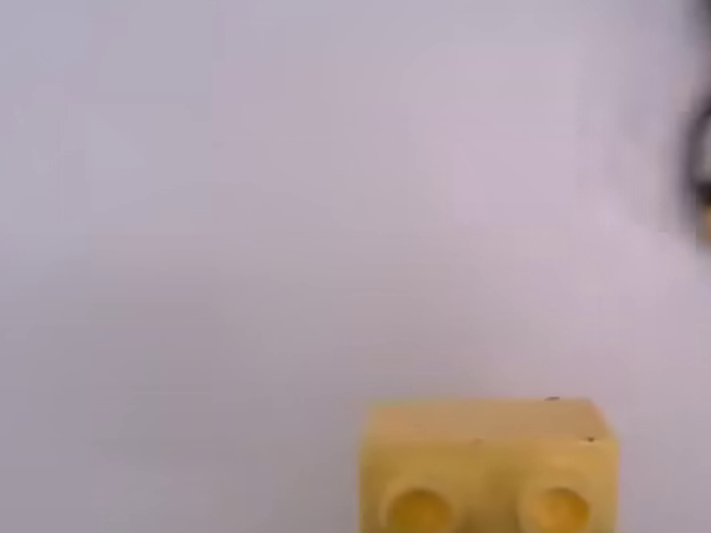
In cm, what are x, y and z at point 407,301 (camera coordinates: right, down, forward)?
(1.4, 0.9, 18.8)

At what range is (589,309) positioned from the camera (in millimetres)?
181

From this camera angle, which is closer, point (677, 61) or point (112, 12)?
point (677, 61)

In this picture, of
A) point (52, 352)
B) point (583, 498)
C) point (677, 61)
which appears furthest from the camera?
point (52, 352)

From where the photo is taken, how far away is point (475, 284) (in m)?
0.19

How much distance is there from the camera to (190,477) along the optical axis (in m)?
0.20

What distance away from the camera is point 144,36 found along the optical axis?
0.20 metres

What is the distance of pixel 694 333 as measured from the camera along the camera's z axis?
17.6cm

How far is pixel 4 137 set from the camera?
20.7 cm

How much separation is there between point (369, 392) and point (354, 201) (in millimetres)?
49

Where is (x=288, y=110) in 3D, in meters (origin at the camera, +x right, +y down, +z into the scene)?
(-0.016, -0.039, 0.195)

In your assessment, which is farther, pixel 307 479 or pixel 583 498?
pixel 307 479

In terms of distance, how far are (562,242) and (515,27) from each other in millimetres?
56

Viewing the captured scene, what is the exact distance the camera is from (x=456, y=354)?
186mm

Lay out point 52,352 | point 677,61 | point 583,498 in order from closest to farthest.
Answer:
point 583,498 < point 677,61 < point 52,352

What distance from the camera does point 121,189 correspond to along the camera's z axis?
0.661 ft

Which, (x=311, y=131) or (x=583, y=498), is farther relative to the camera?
(x=311, y=131)

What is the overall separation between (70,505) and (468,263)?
0.397ft

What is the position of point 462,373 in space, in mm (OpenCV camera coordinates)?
(27, 27, 185)

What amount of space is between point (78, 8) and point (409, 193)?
0.10 meters

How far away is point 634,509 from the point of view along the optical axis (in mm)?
177

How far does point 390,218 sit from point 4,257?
3.95 inches

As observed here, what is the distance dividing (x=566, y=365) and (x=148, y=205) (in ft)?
0.38
